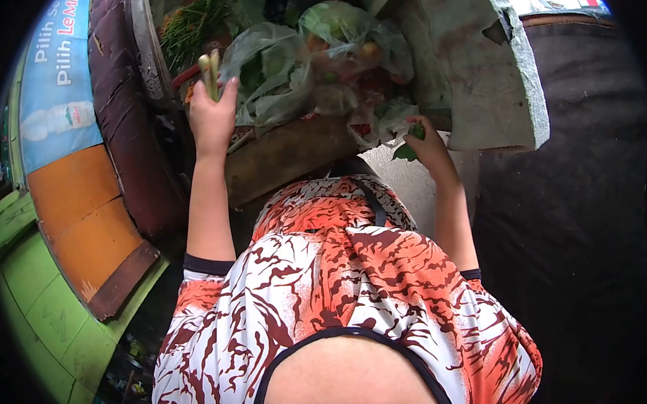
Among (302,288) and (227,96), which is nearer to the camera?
(302,288)

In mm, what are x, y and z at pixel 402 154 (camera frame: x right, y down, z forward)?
(168, -102, 443)

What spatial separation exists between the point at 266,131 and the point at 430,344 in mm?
609

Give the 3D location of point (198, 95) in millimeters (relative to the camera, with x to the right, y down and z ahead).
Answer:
(-187, -157, 263)

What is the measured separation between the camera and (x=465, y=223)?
35.2cm

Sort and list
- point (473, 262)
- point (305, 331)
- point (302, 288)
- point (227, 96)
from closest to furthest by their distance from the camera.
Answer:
point (305, 331) < point (302, 288) < point (227, 96) < point (473, 262)

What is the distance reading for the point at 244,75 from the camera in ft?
1.599

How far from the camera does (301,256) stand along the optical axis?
8.33 inches

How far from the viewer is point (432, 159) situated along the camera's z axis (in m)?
0.378

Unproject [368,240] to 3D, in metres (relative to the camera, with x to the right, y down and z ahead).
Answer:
(0.048, 0.041, 0.229)

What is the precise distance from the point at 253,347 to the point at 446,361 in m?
0.158

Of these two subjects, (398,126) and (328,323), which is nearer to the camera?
(328,323)

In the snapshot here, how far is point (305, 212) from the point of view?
1.101 ft

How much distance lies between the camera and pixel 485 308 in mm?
161

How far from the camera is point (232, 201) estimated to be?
0.635m

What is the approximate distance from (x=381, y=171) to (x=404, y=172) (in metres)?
0.157

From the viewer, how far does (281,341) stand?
5.81 inches

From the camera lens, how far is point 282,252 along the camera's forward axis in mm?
211

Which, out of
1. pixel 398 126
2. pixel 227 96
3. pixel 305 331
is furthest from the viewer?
pixel 398 126

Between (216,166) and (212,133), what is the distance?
0.047 metres

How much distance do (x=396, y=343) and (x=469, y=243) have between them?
0.301 m

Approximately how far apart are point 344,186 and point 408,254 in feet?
0.724
